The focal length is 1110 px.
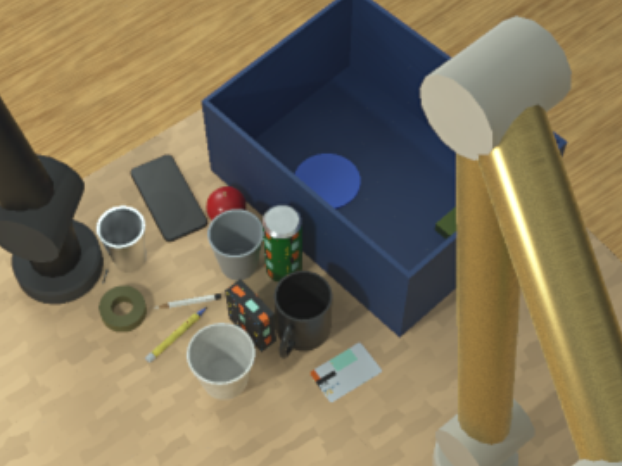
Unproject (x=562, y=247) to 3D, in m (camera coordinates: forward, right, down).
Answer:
(0.891, 0.195, 0.012)

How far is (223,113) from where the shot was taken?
162.6cm

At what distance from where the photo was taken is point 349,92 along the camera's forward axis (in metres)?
1.791

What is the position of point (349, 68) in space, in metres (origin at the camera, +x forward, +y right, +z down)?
(1.817, 0.061, -0.264)

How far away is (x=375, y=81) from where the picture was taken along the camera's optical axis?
1.791 metres

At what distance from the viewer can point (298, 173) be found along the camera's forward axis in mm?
1705

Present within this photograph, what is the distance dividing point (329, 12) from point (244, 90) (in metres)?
0.173

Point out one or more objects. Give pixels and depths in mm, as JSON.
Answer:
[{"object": "box", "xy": [251, 314], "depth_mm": 1489}, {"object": "cup", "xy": [235, 240], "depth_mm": 1625}, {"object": "card", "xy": [346, 371], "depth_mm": 1538}, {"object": "mug", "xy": [303, 304], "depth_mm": 1590}]

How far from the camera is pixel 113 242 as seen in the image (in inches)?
63.61

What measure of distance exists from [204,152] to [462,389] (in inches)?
25.55

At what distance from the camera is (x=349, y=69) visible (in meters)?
1.815

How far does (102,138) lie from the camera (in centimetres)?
282.8

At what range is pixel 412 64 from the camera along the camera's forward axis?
168.3cm

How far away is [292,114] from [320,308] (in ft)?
1.139

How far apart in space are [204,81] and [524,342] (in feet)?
5.158
